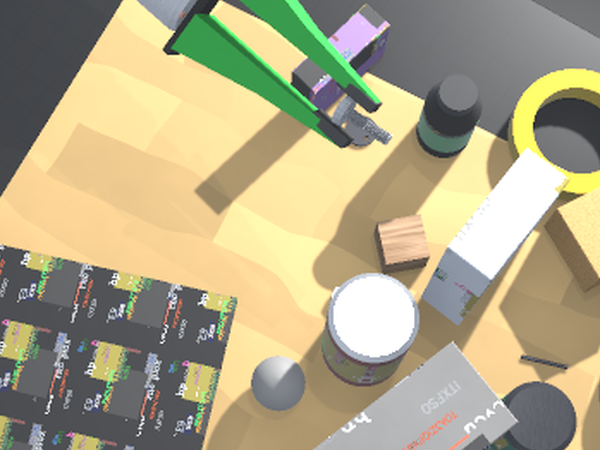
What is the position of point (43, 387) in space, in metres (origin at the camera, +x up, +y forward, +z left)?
(-0.129, 1.054, 0.203)

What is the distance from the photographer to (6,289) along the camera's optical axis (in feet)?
3.525

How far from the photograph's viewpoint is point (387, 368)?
0.997m

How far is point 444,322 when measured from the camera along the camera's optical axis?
3.570 feet

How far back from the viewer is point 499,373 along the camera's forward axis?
1.078 meters

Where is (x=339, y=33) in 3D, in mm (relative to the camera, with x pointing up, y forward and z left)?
(156, 1079, -32)

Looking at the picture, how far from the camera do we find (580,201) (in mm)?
1063

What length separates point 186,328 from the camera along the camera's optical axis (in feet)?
3.510

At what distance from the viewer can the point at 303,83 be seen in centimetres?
106.8

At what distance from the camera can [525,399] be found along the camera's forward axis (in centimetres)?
93.8

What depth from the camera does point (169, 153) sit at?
1.120 m
